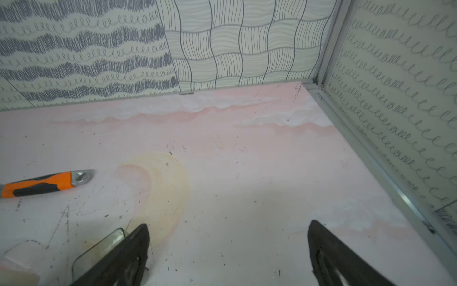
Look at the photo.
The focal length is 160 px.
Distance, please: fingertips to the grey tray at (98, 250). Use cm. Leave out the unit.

19.1

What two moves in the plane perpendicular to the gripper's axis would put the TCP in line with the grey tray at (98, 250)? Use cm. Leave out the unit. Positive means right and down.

[-15.2, 10.5]

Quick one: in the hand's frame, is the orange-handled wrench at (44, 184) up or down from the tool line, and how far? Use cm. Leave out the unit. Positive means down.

7.5

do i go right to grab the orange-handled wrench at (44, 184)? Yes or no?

no

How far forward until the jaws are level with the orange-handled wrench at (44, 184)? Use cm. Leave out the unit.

12.1

